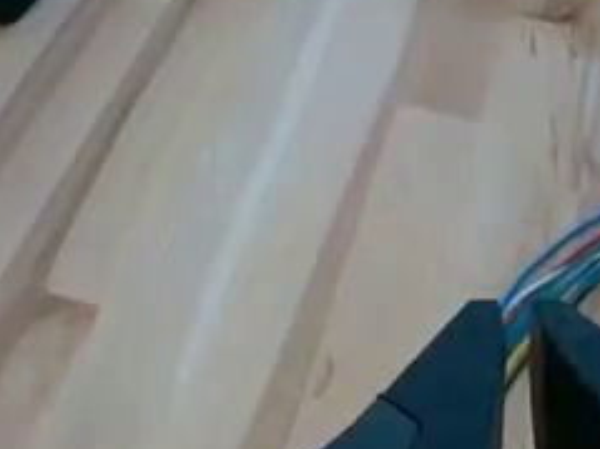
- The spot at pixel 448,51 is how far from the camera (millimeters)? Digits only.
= 426
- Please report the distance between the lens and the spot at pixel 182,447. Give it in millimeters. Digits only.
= 318
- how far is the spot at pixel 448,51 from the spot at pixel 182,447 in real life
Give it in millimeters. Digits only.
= 240
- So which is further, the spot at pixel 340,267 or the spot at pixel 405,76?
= spot at pixel 405,76
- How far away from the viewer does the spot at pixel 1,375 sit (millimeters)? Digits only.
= 340
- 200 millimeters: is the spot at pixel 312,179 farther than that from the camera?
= Yes.
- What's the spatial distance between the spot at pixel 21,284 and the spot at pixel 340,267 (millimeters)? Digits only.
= 132
